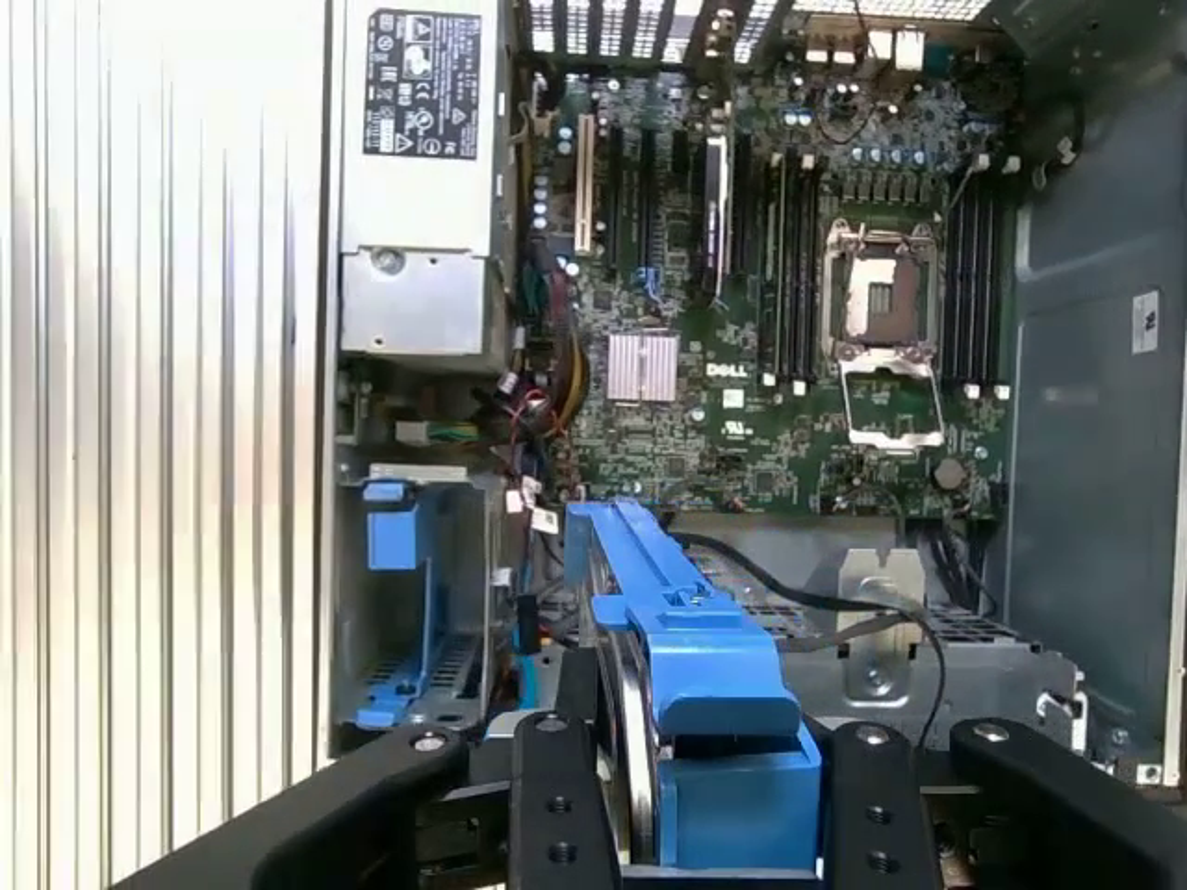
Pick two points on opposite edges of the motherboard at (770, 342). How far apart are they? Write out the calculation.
Real span ≈ 28.8 cm
Edges: (768, 510), (775, 67)
Span in the image = √((775 - 768)² + (510 - 67)²) = 443 px
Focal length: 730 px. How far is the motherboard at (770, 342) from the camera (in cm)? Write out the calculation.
Depth = focal length × real span / span in the image = 730 × 28.8 / 443 = 47.5 cm
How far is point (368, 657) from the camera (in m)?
0.392
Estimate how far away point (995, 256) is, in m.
0.477
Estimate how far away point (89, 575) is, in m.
0.486
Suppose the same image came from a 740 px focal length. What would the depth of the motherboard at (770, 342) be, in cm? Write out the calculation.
Depth = focal length × real span / span in the image = 740 × 28.8 / 443 = 48.1 cm
